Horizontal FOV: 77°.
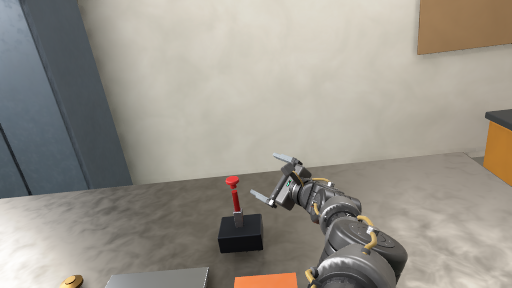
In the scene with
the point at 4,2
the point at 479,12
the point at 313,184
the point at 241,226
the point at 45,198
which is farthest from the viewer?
the point at 479,12

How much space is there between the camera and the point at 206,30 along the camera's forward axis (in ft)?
8.060

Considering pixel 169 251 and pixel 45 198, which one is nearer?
pixel 169 251

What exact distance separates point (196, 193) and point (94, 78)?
1719 millimetres

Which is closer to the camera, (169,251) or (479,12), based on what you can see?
(169,251)

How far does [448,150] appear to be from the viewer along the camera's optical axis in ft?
9.107

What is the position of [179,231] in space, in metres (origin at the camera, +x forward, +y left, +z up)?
(1.017, 0.240, -0.275)

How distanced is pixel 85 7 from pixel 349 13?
6.444ft

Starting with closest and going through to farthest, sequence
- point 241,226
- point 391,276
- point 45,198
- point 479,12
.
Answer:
point 391,276 < point 241,226 < point 45,198 < point 479,12

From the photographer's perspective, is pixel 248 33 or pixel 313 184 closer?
pixel 313 184

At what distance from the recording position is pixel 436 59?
2.494 metres

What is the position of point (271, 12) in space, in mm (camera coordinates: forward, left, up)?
(2397, -115, 974)

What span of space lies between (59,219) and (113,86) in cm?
169.9

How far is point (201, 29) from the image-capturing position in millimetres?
2455

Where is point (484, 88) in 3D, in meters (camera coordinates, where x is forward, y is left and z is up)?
(2.568, -1.814, 0.441)

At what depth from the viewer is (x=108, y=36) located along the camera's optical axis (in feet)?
8.175

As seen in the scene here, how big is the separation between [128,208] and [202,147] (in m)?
1.649

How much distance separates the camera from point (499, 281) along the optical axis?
701mm

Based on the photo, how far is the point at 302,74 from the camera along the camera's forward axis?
256.3cm

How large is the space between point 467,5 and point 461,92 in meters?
0.652

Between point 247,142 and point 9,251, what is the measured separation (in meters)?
1.934

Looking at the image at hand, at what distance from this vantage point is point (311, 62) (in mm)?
2526

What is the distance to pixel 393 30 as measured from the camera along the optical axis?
2.422 meters
